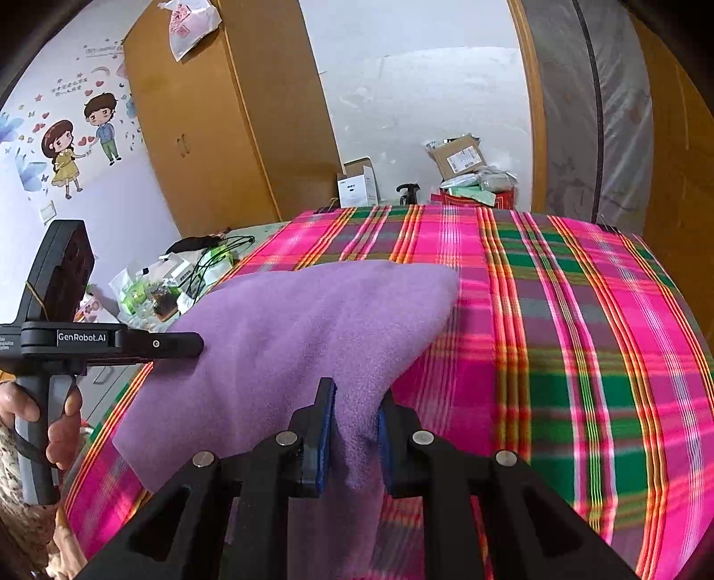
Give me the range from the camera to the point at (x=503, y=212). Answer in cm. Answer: 42.0 centimetres from the camera.
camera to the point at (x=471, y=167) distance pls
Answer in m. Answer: Around 0.891 metres.
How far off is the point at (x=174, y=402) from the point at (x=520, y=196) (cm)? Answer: It comes to 133.7 centimetres.
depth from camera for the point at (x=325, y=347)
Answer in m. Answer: Somewhere near 0.134 metres.
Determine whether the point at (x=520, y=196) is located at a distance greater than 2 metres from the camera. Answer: nope
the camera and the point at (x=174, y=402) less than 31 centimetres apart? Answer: yep
